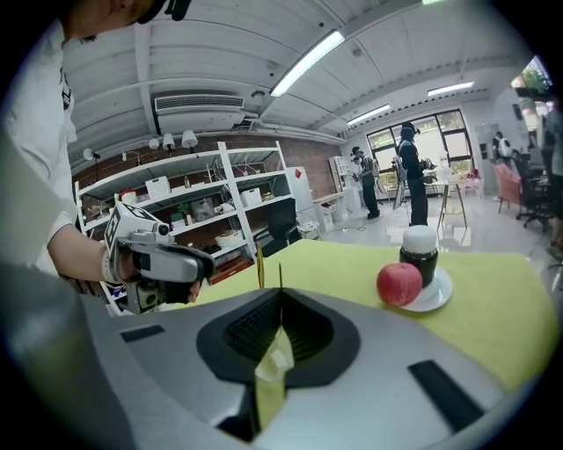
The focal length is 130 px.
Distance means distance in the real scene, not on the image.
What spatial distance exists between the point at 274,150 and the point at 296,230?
1.297 m

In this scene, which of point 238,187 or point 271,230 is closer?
point 271,230

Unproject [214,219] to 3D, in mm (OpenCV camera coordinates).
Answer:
(-757, -26, 1399)

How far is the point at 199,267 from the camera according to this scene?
12.2 centimetres

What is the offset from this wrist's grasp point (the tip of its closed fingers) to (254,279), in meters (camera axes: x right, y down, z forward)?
(-0.079, 0.133, 0.297)

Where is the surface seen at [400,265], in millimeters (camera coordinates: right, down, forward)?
(185, 69, 158)

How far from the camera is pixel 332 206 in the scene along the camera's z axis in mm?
2747

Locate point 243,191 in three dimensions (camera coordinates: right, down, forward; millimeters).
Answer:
(-634, -508, 2128)

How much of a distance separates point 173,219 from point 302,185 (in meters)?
1.999

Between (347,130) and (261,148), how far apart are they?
363.8cm

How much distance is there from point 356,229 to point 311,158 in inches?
85.63

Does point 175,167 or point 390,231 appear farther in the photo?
point 390,231

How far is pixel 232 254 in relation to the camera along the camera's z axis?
1989 mm

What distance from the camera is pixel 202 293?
372mm

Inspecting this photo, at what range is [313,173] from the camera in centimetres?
335.0

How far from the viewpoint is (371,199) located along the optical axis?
2655 mm

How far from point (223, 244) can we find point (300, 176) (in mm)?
1689

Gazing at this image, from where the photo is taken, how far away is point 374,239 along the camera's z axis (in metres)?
1.883

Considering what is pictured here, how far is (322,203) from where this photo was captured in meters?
2.795

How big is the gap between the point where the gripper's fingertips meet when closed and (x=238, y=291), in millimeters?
317

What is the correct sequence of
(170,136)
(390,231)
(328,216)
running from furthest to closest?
(328,216), (390,231), (170,136)

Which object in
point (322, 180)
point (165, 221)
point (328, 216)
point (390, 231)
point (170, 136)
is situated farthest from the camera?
point (322, 180)

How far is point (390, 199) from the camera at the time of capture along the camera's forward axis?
11.166ft

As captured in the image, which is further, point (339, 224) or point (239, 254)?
point (339, 224)

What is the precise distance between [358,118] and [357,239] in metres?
2.750

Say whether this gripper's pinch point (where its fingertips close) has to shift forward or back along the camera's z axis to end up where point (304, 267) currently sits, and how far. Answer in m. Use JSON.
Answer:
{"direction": "forward", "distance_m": 0.282}

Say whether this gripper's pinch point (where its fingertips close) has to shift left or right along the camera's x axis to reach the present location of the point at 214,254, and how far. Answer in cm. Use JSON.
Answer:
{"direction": "left", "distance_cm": 76.7}
